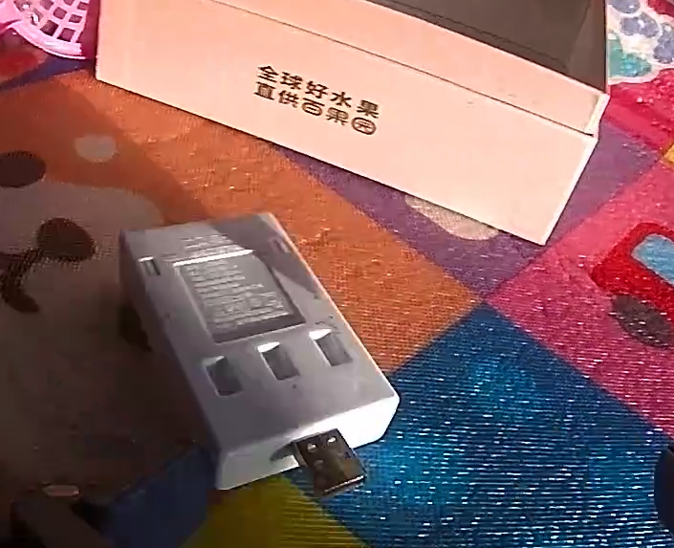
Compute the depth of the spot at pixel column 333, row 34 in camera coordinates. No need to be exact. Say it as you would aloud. twenty-four centimetres
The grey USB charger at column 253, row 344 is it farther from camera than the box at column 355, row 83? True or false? false
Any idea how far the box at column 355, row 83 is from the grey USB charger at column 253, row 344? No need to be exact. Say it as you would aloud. twelve centimetres
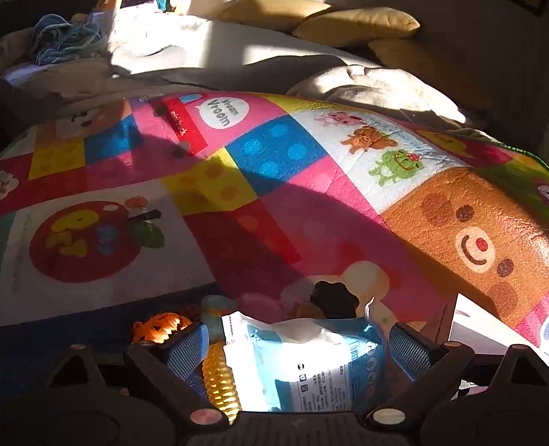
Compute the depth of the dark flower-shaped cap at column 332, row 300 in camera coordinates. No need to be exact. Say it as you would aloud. twenty-two centimetres
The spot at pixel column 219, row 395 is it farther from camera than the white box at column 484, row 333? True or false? false
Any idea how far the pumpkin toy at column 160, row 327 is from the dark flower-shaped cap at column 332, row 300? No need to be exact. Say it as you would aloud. twelve centimetres
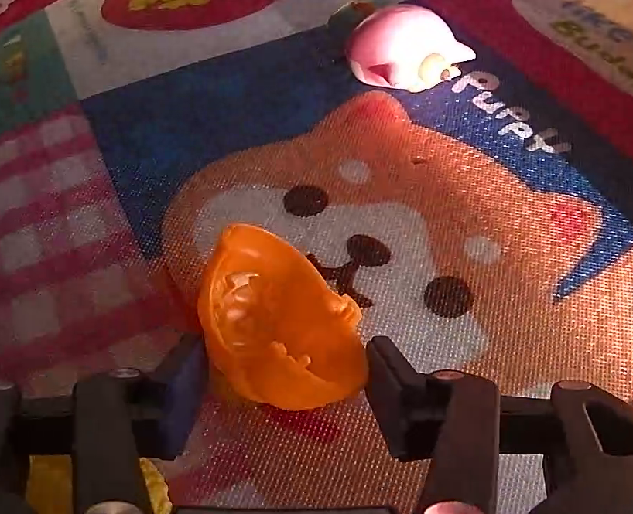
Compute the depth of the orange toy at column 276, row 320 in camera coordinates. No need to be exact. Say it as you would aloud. fourteen centimetres
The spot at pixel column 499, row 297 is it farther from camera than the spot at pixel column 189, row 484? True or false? true
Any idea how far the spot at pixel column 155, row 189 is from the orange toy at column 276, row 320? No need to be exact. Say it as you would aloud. eleven centimetres
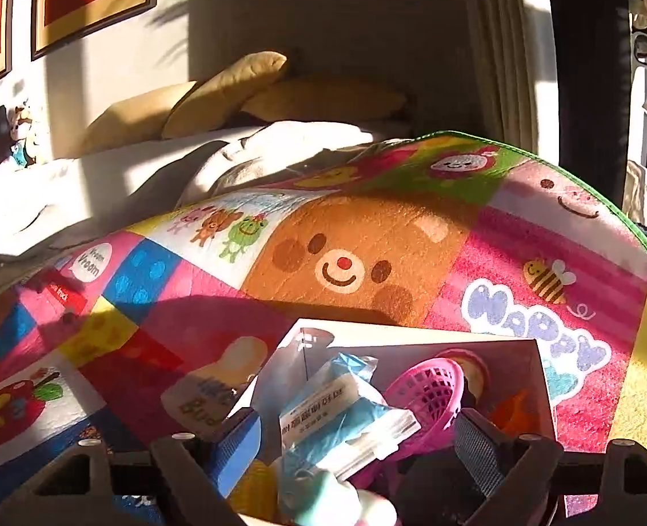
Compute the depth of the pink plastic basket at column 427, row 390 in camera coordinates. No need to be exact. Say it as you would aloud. twenty-six centimetres
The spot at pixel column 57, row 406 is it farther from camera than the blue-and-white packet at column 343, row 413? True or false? true
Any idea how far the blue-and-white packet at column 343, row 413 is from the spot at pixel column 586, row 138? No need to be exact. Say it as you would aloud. ninety centimetres
